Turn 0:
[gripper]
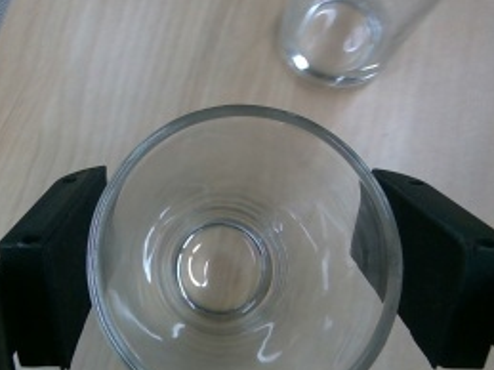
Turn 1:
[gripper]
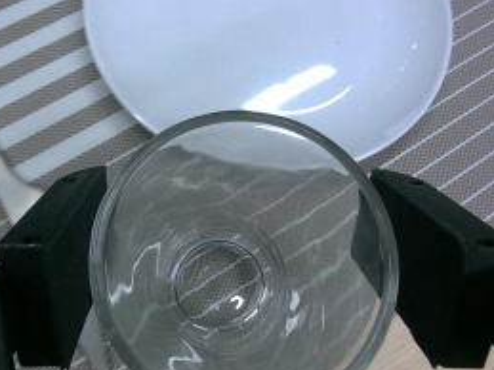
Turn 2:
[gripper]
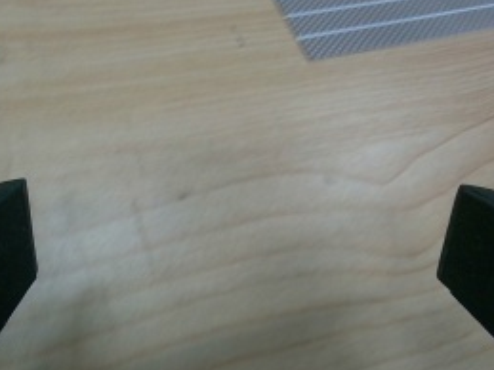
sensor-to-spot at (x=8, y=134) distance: 12.8 cm
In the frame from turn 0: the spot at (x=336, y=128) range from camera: 21.1 cm
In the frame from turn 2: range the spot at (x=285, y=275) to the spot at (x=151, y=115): 6.9 cm
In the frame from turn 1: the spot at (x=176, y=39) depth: 22.3 cm
